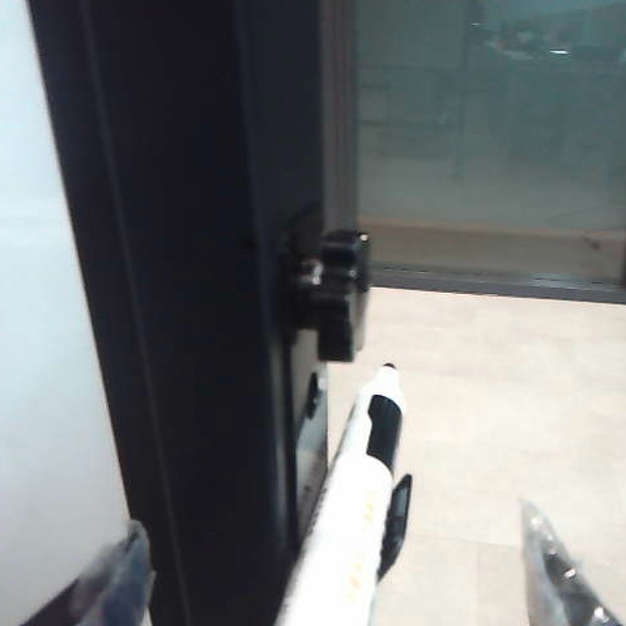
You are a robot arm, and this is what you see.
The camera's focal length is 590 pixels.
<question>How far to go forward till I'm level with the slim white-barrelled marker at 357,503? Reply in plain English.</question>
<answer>Approx. 0.018 m.</answer>
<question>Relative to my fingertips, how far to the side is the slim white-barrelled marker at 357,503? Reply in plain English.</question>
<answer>Approximately 0.002 m right.</answer>
